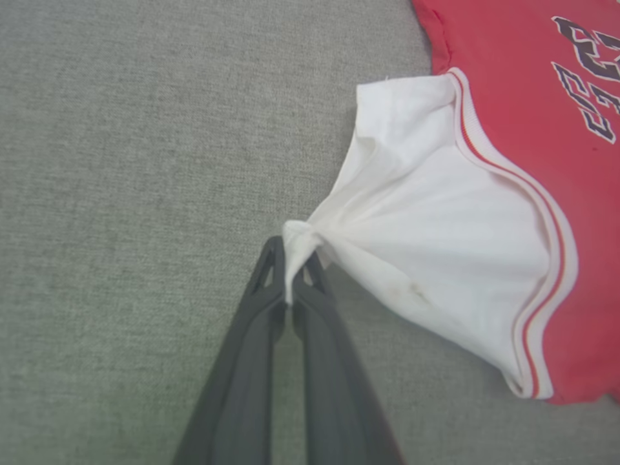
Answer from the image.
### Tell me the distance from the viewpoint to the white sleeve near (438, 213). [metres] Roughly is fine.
Looks like 0.14 metres.

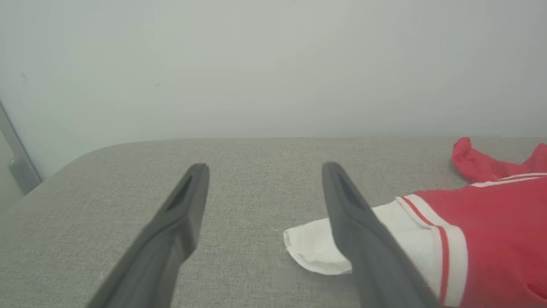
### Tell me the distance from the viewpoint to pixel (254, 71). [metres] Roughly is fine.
Looks like 0.55 metres.

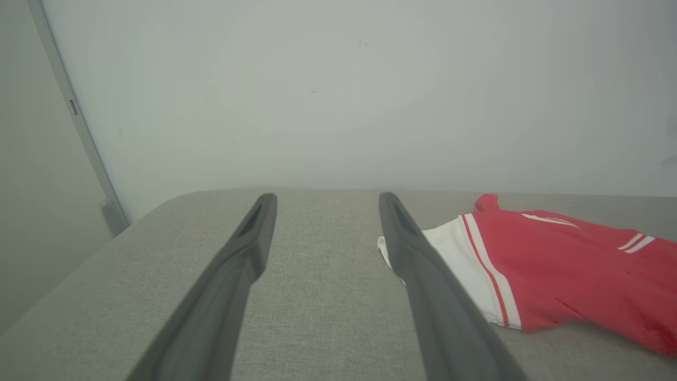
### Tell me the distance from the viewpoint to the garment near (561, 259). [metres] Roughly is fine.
Looks like 0.25 metres.

